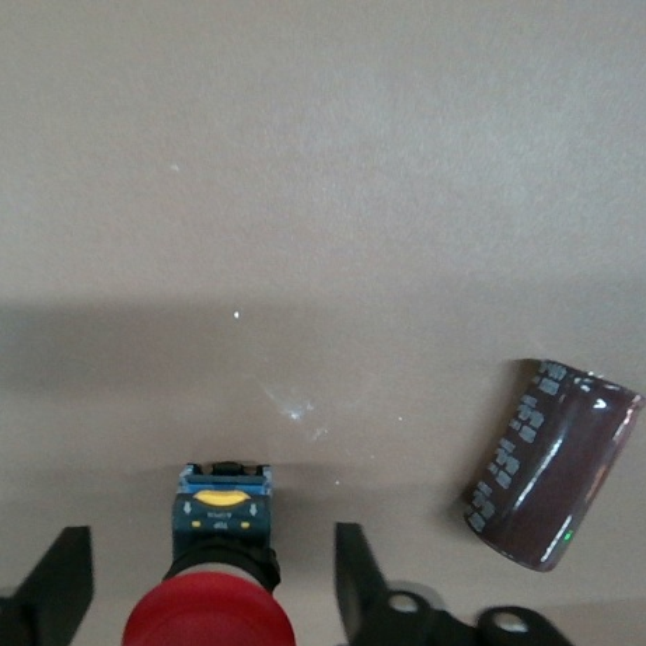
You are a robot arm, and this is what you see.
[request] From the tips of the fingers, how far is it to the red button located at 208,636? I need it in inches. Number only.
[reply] 2.2
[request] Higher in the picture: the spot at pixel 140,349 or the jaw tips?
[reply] the spot at pixel 140,349
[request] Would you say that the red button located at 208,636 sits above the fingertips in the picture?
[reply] no
